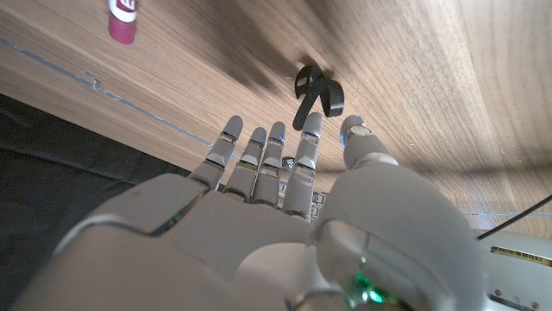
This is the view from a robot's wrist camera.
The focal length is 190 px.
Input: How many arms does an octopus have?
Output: Eight arms.
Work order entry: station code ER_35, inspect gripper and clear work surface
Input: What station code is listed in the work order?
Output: ER_35
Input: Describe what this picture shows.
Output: A grey robotic hand reaches over a wood-grain surface toward a curled black strip, with part of a purple and white object near the top edge.
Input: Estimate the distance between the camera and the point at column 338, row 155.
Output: 29.5 cm
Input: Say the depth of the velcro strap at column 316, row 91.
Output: 16.5 cm
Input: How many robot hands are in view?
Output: Just one.
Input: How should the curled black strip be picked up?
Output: Pinch it gently between the thumb and a fingertip, since it is thin and bendy.
